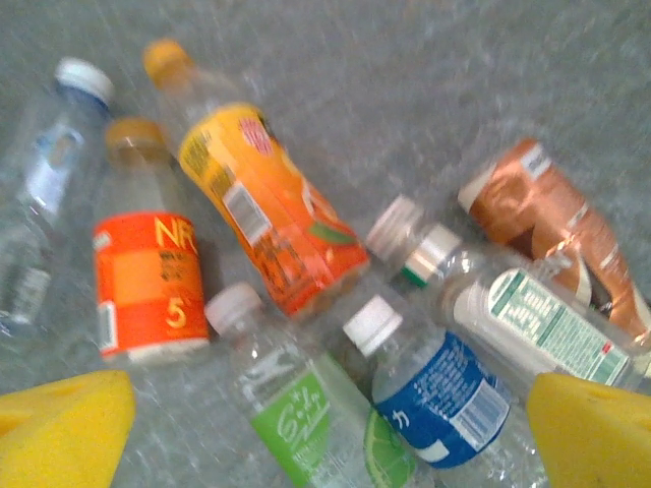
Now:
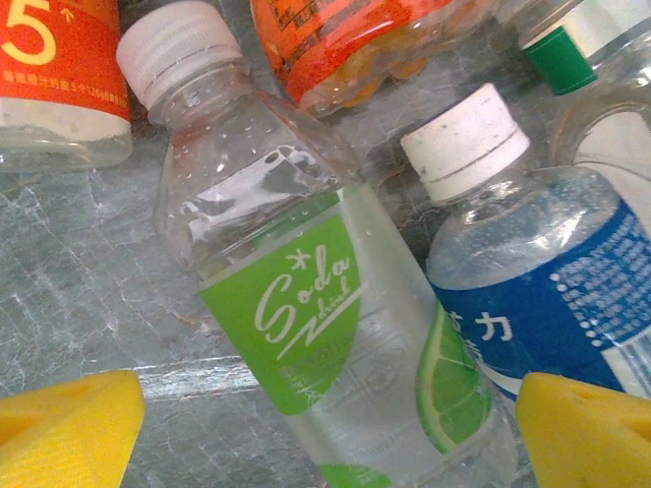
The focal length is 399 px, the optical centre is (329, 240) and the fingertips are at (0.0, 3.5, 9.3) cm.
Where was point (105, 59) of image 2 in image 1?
[200, 315]
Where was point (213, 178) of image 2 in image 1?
[252, 362]
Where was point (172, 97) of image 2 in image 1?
[230, 326]
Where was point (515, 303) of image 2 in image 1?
[404, 403]
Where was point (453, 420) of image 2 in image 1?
[389, 476]
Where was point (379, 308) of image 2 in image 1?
[338, 415]
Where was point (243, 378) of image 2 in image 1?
out of view
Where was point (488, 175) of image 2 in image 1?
[383, 339]
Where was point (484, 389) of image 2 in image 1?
[407, 458]
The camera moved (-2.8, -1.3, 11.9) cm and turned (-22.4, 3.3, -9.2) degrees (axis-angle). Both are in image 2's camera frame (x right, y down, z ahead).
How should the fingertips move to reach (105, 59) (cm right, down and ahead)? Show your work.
Same point in image 1: (200, 315)
Lens distortion: small
Without the rotation = (200, 315) rotated by (22.4, -3.3, 9.2) degrees = (174, 133)
Parallax in y = 133 - 59 = 74 px
Pixels from centre = 133 - 240 = -107 px
Depth = (focal length * move down - pixels from centre * move ahead) / parallax = (399 * (-1.3) - (-107) * 11.9) / 74 = (-518.7 - (-1273.3)) / 74 = 754.6 / 74 = 10.2 cm
Right of the camera ≈ -5.9 cm
Down from the camera ≈ -4.7 cm
From the fingertips = (right, down, depth) - fingertips = (-5.9, -4.7, 10.2) - (0.0, 3.5, 9.3) = (-5.9, -8.2, 0.9) cm
Between the fingers? no
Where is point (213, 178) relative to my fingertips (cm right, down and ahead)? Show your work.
Same point in image 1: (252, 362)
Lens distortion: small
Without the rotation = (252, 362) rotated by (22.4, -3.3, 9.2) degrees = (225, 188)
Parallax in x = 225 - 213 = 12 px
Pixels from centre = 225 - 329 = -104 px
Depth = (focal length * move right - pixels from centre * move ahead) / parallax = (399 * (-2.8) - (-104) * 11.9) / 12 = (-1117.2 - (-1237.6)) / 12 = 120.4 / 12 = 10.0 cm
Right of the camera = (x - centre x) * depth / focal length = (213 - 329) * 10.0 / 399 = -2.9 cm
Down from the camera = (y - centre y) * depth / focal length = (178 - 240) * 10.0 / 399 = -1.6 cm
From the fingertips = (right, down, depth) - fingertips = (-2.9, -1.6, 10.0) - (0.0, 3.5, 9.3) = (-2.9, -5.1, 0.7) cm
Between the fingers? no
